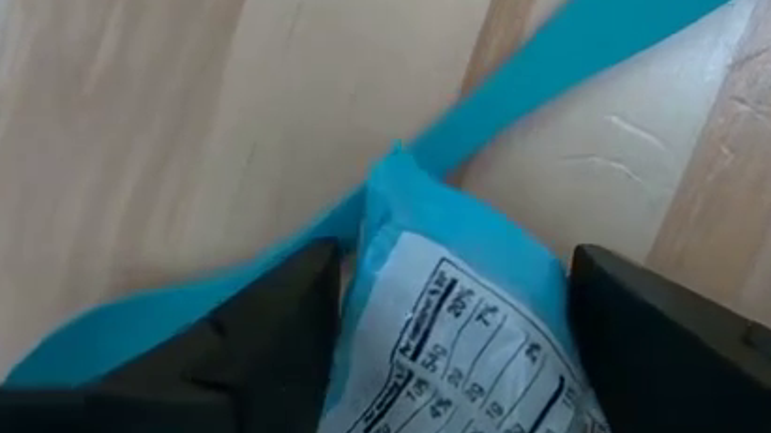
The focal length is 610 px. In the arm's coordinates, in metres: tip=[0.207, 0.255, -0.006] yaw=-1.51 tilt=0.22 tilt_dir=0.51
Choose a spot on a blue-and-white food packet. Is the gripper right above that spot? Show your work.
Blue-and-white food packet: pixel (462, 417)
Going straight down, the gripper lands at: (461, 266)
Error right in the image ~ 0.000 m
Error up in the image ~ -0.013 m
Image right, in the arm's axes = (cos(yaw), sin(yaw)) = (cos(-1.51), sin(-1.51)) = (0.061, -0.998)
Image up, in the arm's axes = (-sin(yaw), cos(yaw)) = (0.998, 0.061)
Move = error right * image right + error up * image up = 0.000 * (0.061, -0.998) + (-0.013) * (0.998, 0.061) = (-0.013, -0.001) m
Goal = tip + move = (0.207, 0.255) + (-0.013, -0.001) = (0.194, 0.254) m
Distance to move = sqrt((-0.013)**2 + (-0.001)**2) = 0.013 m
Lined up (within 0.02 m)? 0.013 < 0.02, so yes
